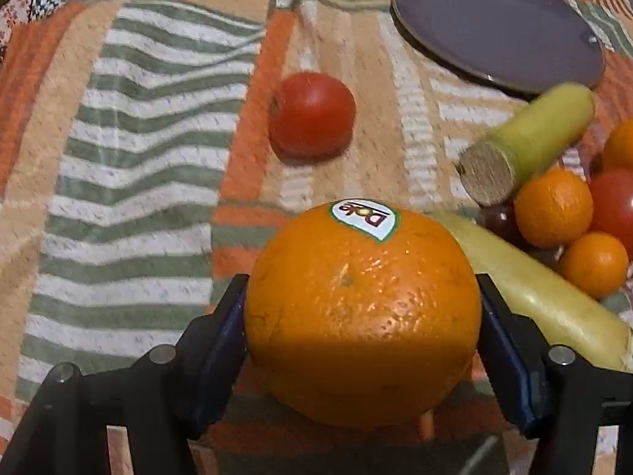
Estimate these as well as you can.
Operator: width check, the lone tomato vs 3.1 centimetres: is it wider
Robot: yes
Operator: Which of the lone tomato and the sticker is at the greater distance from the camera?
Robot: the lone tomato
